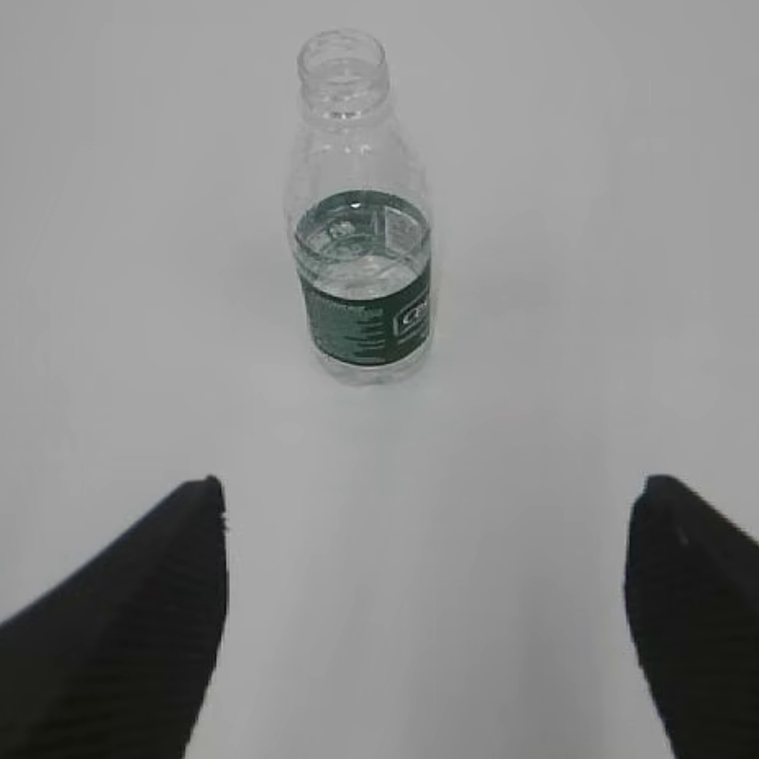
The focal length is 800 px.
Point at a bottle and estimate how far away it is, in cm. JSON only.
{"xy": [354, 194], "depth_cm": 29.7}
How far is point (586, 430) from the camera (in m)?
0.381
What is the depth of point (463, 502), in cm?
36.2
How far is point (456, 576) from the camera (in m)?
0.345
